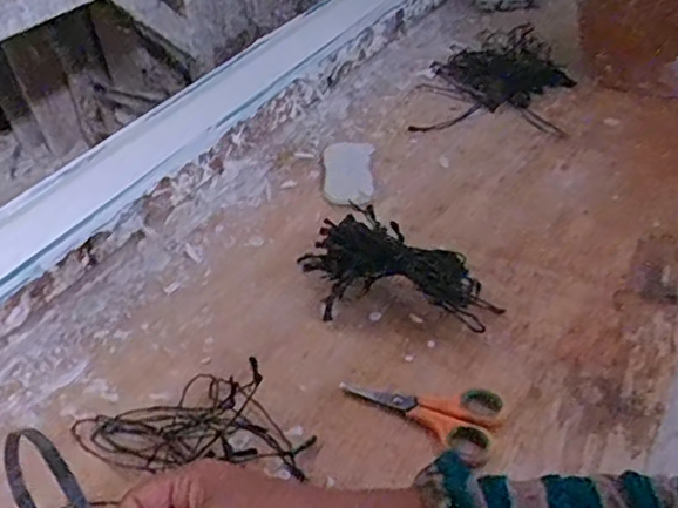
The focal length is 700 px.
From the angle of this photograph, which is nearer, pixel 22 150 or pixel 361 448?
pixel 361 448

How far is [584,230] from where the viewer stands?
2.181ft

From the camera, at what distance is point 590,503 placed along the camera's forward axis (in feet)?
1.247

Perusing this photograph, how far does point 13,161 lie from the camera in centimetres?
236.2

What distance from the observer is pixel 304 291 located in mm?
611

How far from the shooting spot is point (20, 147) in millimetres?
2378

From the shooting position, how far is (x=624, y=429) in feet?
1.586

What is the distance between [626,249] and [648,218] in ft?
0.180

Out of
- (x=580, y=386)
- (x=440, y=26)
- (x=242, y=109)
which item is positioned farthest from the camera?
(x=440, y=26)

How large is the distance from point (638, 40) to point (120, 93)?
1969 millimetres

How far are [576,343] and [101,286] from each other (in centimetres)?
41.5

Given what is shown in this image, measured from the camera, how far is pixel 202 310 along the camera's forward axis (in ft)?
1.980

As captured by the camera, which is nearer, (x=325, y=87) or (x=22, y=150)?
(x=325, y=87)

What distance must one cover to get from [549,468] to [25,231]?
47.8cm

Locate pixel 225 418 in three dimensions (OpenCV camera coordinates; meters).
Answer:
(-0.081, 0.118, 0.500)

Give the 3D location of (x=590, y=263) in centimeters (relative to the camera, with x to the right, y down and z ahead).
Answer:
(22.6, 0.8, 63.0)

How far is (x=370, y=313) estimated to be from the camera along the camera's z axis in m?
0.586

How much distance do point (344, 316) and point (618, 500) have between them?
0.267 meters

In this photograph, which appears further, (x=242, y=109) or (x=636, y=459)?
(x=242, y=109)

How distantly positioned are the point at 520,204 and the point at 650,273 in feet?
0.478

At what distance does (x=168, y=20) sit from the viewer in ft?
5.889

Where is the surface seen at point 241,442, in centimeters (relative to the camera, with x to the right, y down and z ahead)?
(-6.9, 13.4, 49.3)

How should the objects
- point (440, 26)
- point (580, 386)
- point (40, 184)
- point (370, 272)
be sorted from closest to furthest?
point (580, 386)
point (370, 272)
point (40, 184)
point (440, 26)
